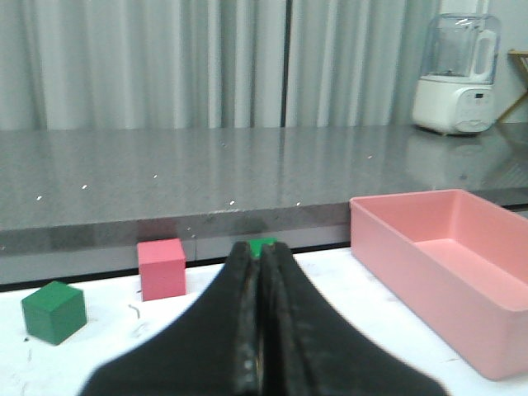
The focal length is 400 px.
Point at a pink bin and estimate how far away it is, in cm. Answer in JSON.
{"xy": [446, 249], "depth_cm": 73.0}
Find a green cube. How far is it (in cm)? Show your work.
Position in the image: (54, 309)
Edges: (41, 289), (69, 335)
Apparent size = √((69 - 41)² + (335 - 289)²) = 54 px
Real size ≈ 6.4 cm
Distance from the camera = focal length × real size / apparent size = 400 × 6.4 / 54 = 47.4 cm
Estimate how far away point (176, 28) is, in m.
1.078
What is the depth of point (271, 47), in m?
1.193
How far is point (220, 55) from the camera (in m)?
1.165
